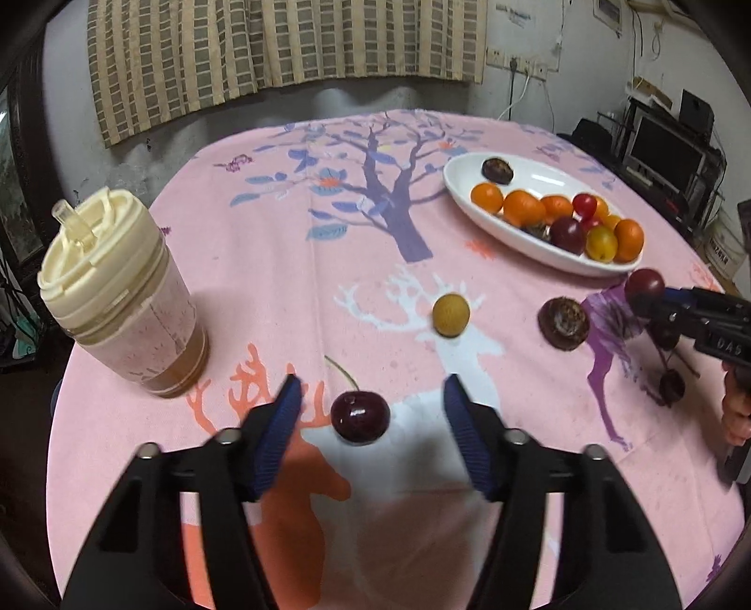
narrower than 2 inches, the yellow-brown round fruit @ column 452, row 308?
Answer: yes
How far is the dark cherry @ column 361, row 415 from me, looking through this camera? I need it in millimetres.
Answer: It's about 130 millimetres away.
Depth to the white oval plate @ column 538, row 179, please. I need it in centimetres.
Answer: About 33.9 centimetres from the camera.
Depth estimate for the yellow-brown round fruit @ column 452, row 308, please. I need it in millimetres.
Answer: About 178 millimetres.
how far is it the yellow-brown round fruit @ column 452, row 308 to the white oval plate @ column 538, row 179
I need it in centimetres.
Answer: The distance is about 31.4 centimetres.
